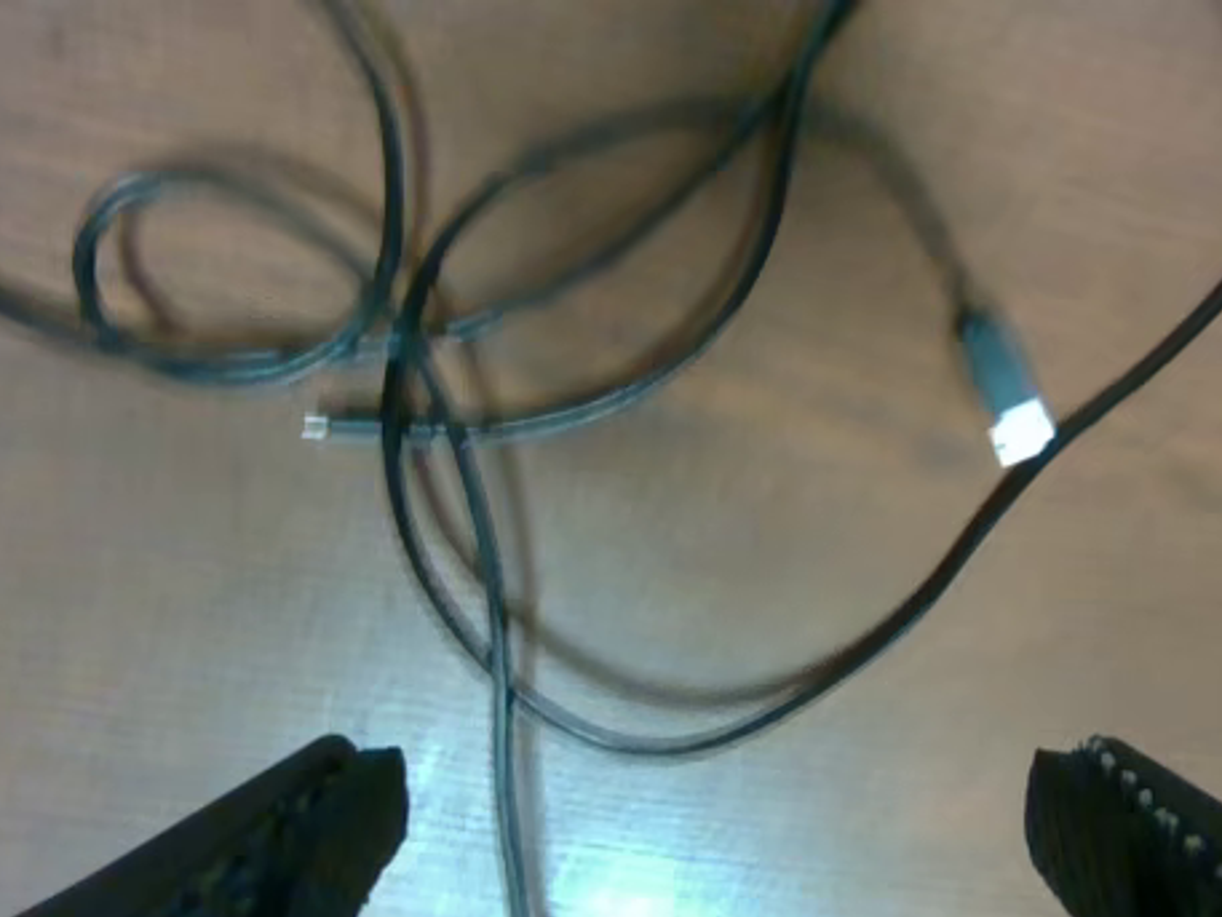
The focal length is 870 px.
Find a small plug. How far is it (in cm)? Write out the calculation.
Pixel: (1022, 429)
Endpoints: (970, 305), (1032, 456)
Size in the image = √((1032 − 970)² + (456 − 305)²) = 163 px
True size ≈ 4.8 cm
Distance = focal length × true size / size in the image = 870 × 4.8 / 163 = 25.6 cm
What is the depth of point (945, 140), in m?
0.252
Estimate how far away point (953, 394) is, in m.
0.254
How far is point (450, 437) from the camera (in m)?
0.233
